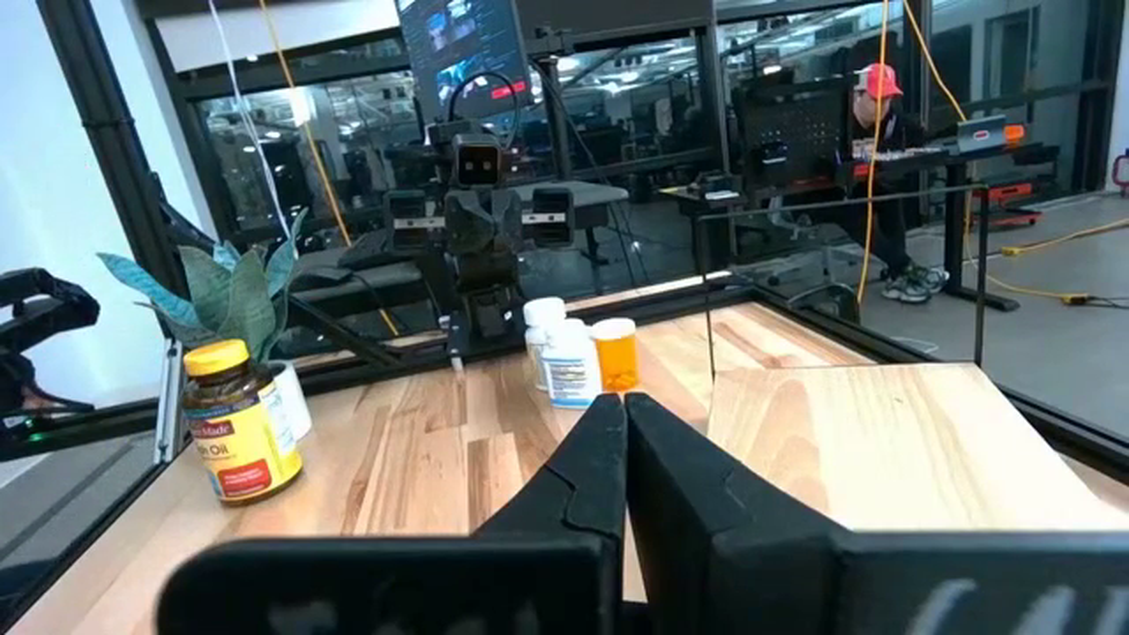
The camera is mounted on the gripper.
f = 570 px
Prompt: How far should the jaws open to grab the white bottle at column 570, row 360 (inches)? Format: JSON
Response: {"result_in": 2.1}

Prompt: Can you tell me whether the yellow cap at column 221, row 355 or the white bottle at column 570, row 360 is closer to the camera? Format: JSON
Response: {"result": "yellow cap"}

Prompt: Measure the white bottle at column 570, row 360 for me, longest side. Give it in inches. Format: JSON
Response: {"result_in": 3.4}

